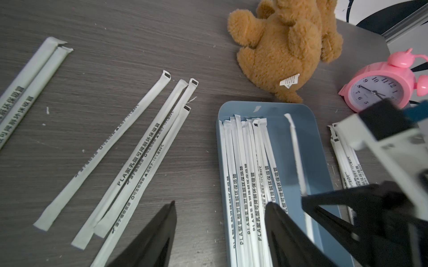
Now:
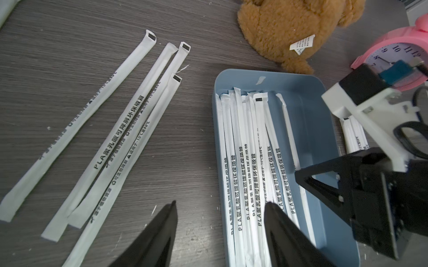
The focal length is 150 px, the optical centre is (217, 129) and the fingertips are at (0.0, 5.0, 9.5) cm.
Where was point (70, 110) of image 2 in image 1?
[101, 136]
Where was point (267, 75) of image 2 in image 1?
[262, 104]
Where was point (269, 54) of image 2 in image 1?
[264, 86]
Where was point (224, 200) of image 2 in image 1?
[226, 215]
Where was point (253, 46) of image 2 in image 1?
[250, 79]
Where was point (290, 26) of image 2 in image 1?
[279, 67]
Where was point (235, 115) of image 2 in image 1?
[236, 139]
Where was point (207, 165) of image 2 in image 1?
[211, 183]
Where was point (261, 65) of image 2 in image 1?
[258, 95]
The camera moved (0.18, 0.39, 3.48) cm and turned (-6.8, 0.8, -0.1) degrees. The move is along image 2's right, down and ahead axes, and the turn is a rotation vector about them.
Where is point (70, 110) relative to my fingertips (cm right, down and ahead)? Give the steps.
Match in image 1: (101, 136)
Lens distortion: small
With the camera's turn undone = (101, 136) rotated by (6.8, -0.8, 0.1) degrees = (97, 118)
Disparity in x = 97 − 70 = 27 px
Pixels from centre = 97 − 217 = -120 px
Depth = (focal length × move right − pixels from centre × move ahead) / disparity = (150 × 0.18 − (-120) × 3.48) / 27 = (27 − (-417.6)) / 27 = 444.6 / 27 = 16.5 cm
Right of the camera ≈ -16.2 cm
Down from the camera ≈ -1.9 cm
Offset = (right, down, depth) − fingertips = (-16.2, -1.9, 16.5) − (0.0, 5.0, 9.5) = (-16.2, -6.9, 7.0) cm
Would closing now pinch that exact spot? no
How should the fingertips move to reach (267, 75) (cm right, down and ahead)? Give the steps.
Match in image 1: (262, 104)
Lens distortion: small, but non-square pixels can throw off triangulation
Estimated depth ≈ 21.1 cm
Right of the camera ≈ 7.0 cm
Down from the camera ≈ -7.1 cm
Offset = (right, down, depth) − fingertips = (7.0, -7.1, 21.1) − (0.0, 5.0, 9.5) = (7.0, -12.1, 11.6) cm
Would closing now pinch that exact spot? no
